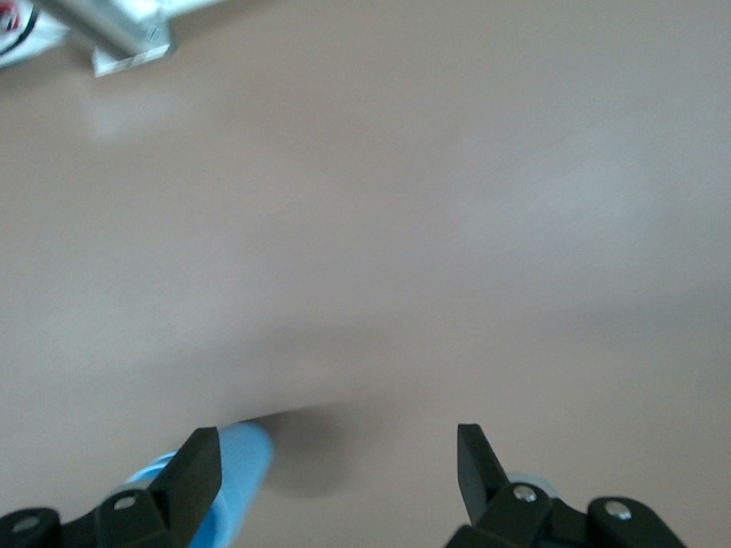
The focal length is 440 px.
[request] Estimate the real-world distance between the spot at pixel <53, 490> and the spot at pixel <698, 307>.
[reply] 653 millimeters
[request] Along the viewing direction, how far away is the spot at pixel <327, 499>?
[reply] 425 millimeters
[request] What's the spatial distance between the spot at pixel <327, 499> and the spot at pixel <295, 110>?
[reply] 377 millimeters
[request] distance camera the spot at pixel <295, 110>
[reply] 423 millimeters
